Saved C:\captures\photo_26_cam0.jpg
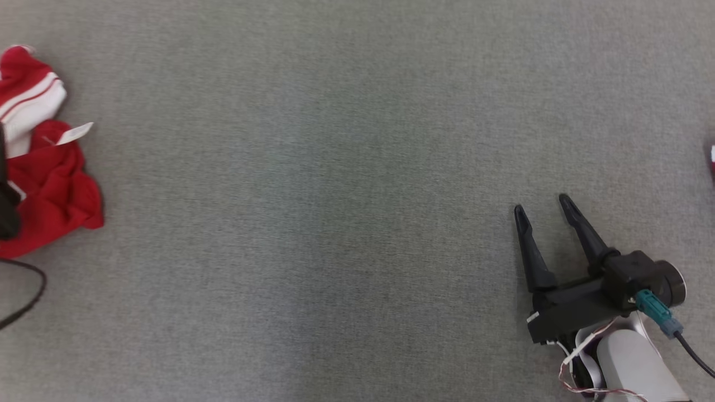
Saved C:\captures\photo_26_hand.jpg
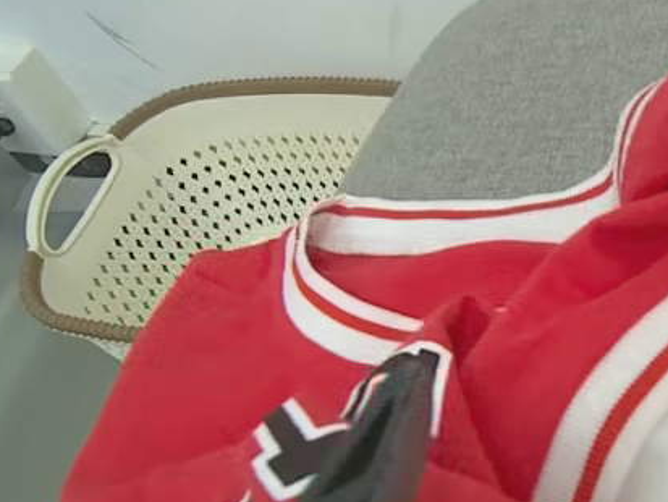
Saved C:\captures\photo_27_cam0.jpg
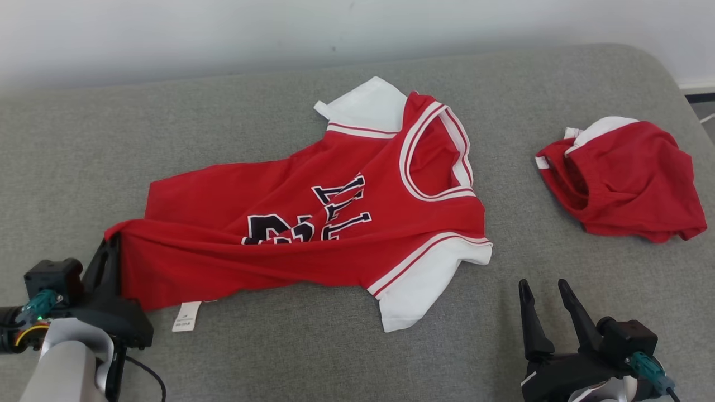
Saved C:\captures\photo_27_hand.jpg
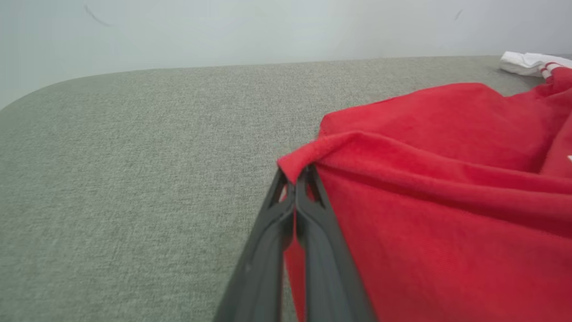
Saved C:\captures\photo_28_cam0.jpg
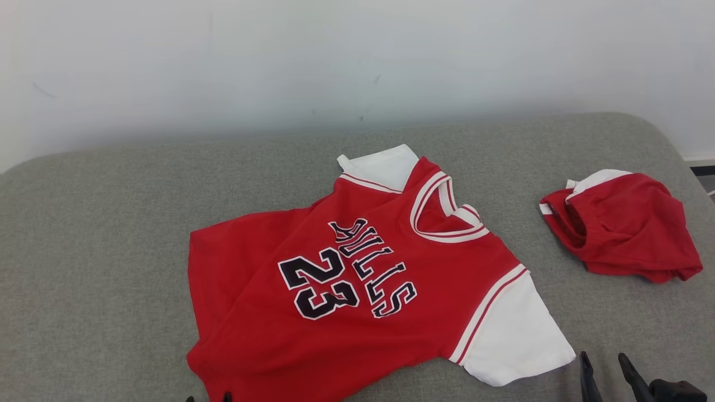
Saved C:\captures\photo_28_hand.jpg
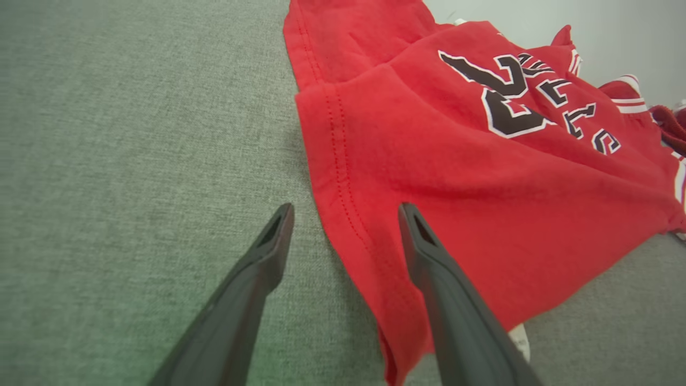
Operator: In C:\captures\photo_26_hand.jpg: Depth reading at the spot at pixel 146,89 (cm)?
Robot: Approximately 68.8 cm.
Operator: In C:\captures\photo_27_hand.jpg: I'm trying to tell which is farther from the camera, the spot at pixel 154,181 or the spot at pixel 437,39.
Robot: The spot at pixel 437,39.
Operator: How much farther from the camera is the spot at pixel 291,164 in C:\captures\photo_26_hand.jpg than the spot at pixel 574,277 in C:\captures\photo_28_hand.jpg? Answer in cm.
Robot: 53.9 cm.
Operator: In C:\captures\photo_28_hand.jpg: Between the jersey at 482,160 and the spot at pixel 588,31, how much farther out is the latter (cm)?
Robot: Approximately 40.6 cm.
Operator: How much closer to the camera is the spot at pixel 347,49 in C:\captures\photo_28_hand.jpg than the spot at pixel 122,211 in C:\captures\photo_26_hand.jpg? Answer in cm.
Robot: 52.2 cm.
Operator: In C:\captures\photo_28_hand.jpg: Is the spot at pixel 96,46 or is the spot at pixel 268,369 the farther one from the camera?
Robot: The spot at pixel 96,46.
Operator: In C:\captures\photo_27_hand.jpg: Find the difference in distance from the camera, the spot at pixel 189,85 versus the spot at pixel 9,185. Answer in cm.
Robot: Approximately 8.7 cm.
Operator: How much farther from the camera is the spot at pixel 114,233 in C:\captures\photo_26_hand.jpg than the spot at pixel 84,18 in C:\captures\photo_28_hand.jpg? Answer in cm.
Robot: 53.3 cm.
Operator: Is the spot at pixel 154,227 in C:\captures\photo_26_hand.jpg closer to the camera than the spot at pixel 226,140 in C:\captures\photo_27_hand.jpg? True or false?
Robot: False.
